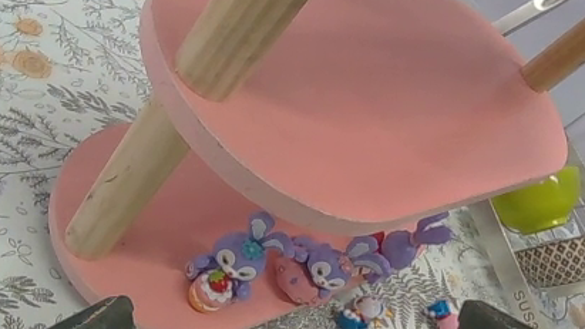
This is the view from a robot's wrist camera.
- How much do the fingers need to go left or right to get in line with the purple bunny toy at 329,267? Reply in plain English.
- 2.1 cm to the right to line up with the purple bunny toy at 329,267.
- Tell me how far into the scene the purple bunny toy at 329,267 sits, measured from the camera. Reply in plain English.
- Roughly 40.4 cm.
